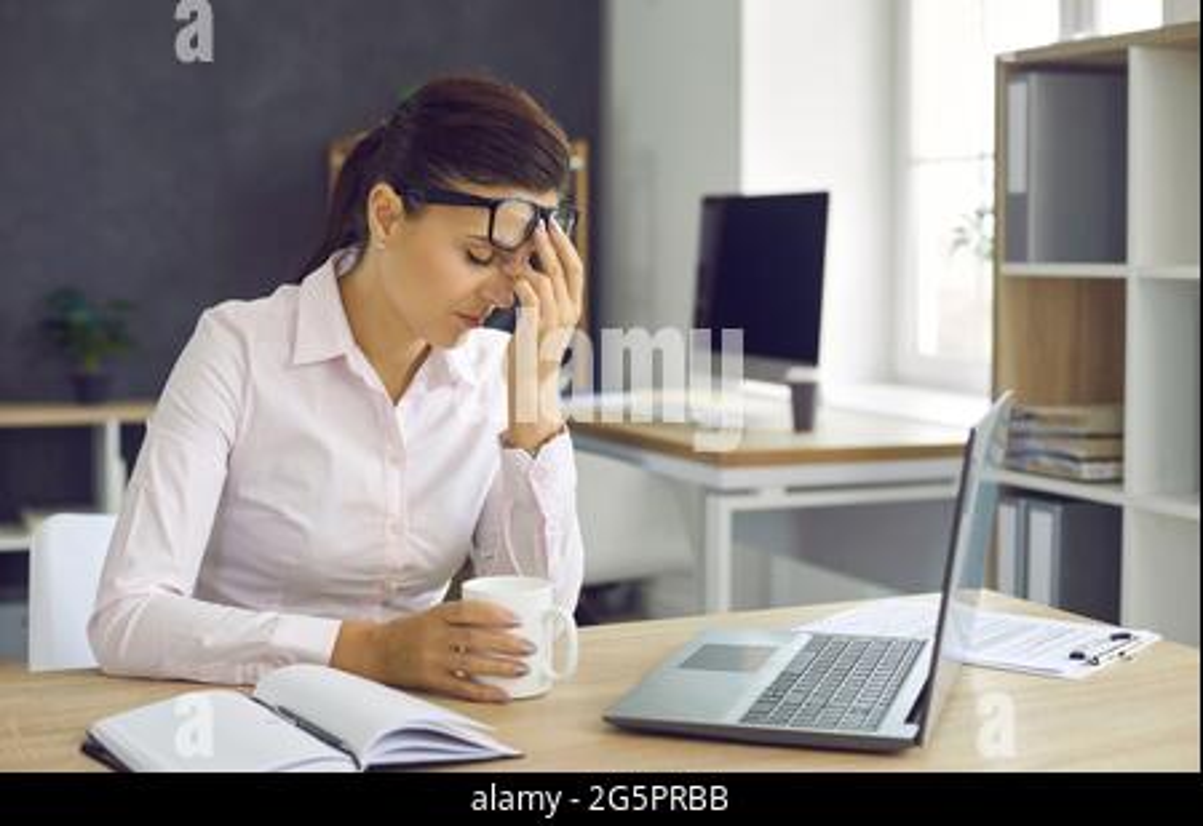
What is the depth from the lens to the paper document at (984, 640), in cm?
156.7
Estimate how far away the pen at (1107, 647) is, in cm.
150.5
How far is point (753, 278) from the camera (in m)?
3.30
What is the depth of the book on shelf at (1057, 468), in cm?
261.6
